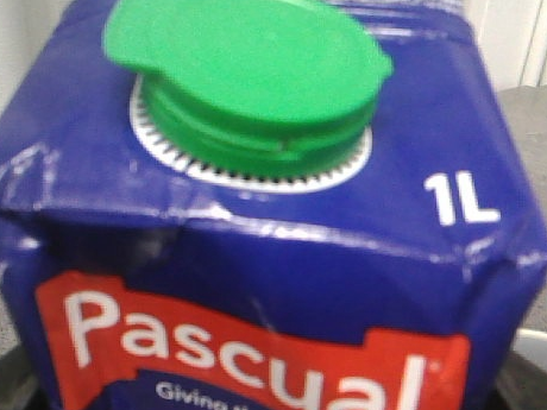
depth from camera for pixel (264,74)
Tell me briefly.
6.0 cm.
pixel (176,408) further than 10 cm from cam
No
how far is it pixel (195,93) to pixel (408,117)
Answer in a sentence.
I'd say 2.6 cm.
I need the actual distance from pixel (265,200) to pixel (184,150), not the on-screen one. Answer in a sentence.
It comes to 1.1 cm.
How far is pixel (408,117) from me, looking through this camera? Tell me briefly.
About 6.8 cm.
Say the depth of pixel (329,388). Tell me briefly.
Somewhere near 6.5 cm.
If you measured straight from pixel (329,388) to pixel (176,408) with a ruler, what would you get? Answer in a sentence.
My estimate is 2.0 cm.
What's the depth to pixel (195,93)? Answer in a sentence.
The camera is 5.7 cm from pixel (195,93).
